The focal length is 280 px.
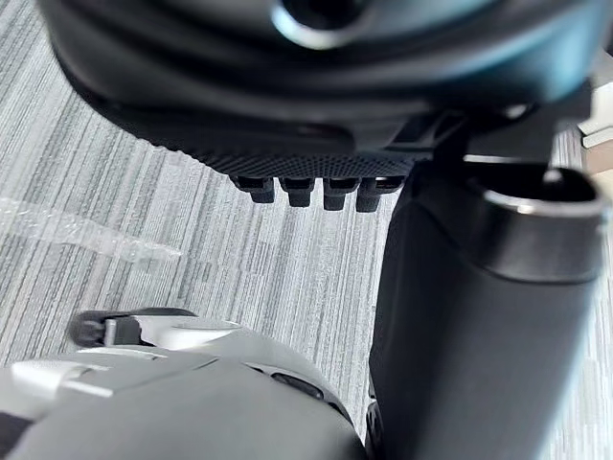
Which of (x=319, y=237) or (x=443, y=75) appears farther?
(x=319, y=237)

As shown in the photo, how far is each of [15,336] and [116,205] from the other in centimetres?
24.9

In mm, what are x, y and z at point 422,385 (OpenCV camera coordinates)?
(16, 22, 44)

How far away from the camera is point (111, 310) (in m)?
0.485

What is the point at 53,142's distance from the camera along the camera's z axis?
0.482m

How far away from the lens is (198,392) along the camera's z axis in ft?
0.261

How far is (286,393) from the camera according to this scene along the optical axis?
0.337ft

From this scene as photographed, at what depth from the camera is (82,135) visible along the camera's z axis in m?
0.503

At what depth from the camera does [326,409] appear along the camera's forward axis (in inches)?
3.47

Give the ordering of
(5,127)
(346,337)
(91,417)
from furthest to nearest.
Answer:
1. (346,337)
2. (5,127)
3. (91,417)

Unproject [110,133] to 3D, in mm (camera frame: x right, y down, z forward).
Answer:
(-383, -206, 523)

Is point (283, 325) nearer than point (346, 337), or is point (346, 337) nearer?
point (283, 325)

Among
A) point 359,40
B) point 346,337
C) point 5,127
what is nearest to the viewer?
point 359,40

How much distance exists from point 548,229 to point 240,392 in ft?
0.280

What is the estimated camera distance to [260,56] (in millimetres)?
38

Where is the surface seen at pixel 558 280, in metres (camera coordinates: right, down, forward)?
(0.029, 0.004, 0.035)

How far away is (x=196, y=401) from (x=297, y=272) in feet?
1.928

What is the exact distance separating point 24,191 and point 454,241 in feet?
2.150

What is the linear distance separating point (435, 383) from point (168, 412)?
6.1 centimetres

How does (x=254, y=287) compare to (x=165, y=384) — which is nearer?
(x=165, y=384)

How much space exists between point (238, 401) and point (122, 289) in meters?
0.523

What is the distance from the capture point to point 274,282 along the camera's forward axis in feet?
2.067

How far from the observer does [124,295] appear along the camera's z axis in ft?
1.625
